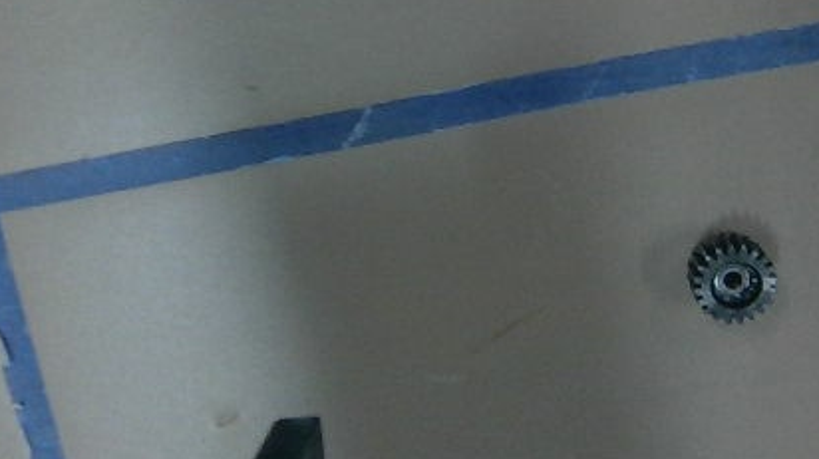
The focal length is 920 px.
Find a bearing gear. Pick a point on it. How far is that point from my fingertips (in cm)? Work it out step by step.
Where the fingertips would meet: at (599, 433), depth ≈ 16.0 cm
Bearing gear: at (732, 277), depth ≈ 24.2 cm
Ahead = object depth - fingertip depth = 24.2 - 16.0 = 8.2 cm
Right of the fingertips ≈ 4.1 cm
Down from the fingertips ≈ -1.2 cm
Total distance = sqrt(ahead^2 + right^2 + down^2) = sqrt(8.2^2 + 4.1^2 + (-1.2)^2) = 9.2 cm
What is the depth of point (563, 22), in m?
0.235
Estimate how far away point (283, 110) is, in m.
0.238
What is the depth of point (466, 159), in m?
0.240
